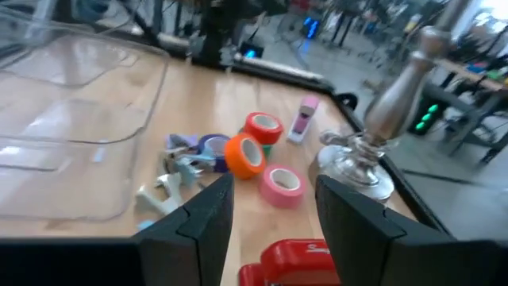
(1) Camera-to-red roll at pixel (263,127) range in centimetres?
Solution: Roughly 40.6 cm
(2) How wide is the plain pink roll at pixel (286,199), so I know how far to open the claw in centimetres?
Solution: Roughly 5.8 cm
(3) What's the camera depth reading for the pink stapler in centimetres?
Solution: Roughly 48.2 cm
